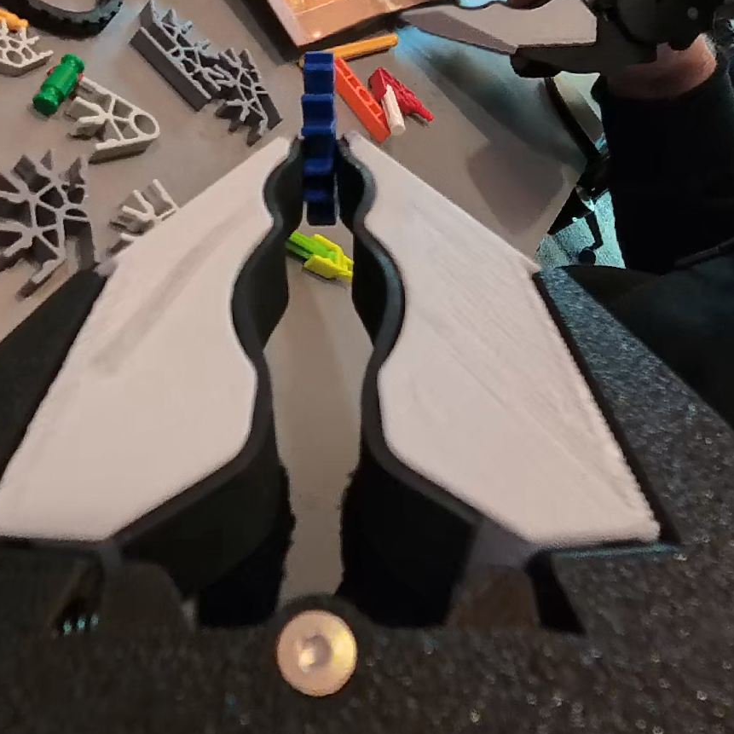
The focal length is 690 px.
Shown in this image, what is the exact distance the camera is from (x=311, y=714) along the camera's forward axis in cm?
5.7

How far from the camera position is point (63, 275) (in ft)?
0.476

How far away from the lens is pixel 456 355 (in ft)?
0.277

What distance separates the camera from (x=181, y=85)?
0.189m
